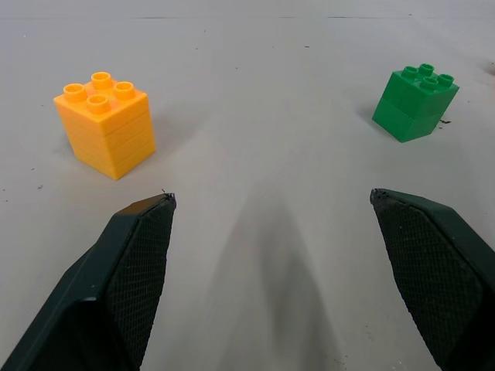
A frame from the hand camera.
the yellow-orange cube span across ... 45 mm.
